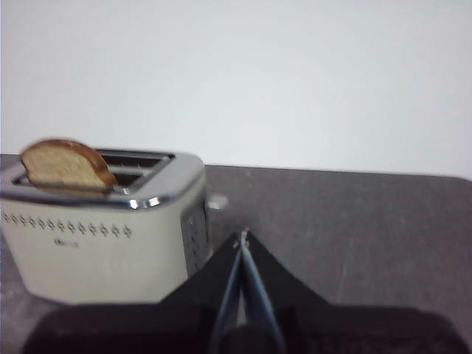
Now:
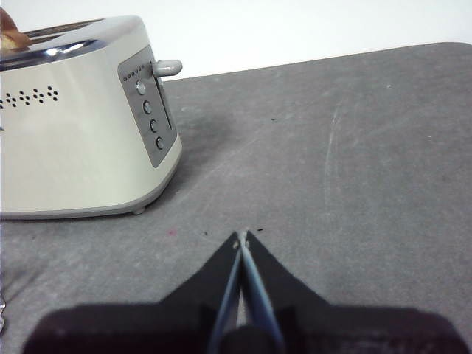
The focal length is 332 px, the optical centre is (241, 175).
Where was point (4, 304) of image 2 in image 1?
out of view
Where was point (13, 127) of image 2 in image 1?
[88, 248]
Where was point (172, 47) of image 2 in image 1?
[213, 138]
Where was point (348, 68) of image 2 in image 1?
[367, 189]
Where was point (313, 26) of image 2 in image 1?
[340, 143]
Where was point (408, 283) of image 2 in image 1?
out of view
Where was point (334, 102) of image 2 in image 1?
[351, 228]
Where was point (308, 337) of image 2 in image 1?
on the gripper
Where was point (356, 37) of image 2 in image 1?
[378, 158]
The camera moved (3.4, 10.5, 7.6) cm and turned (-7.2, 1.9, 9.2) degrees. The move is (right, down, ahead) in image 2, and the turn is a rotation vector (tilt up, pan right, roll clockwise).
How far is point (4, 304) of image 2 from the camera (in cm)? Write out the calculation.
In image 1: out of view, so can't triangulate
Depth by eye ≈ 28.9 cm
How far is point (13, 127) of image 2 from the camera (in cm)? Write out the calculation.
In image 1: (88, 248)
Lens distortion: small
Corrected for the turn = (88, 248) rotated by (7.2, -1.9, -9.2) degrees = (89, 230)
Shift in y = 230 - 127 = 103 px
Pixels from centre = 230 - 175 = 55 px
Depth = (focal length · move down - pixels from centre · move ahead) / shift = (332 · 10.5 - 55 · 7.6) / 103 = (3486 - 418) / 103 = 3068 / 103 = 29.8 cm
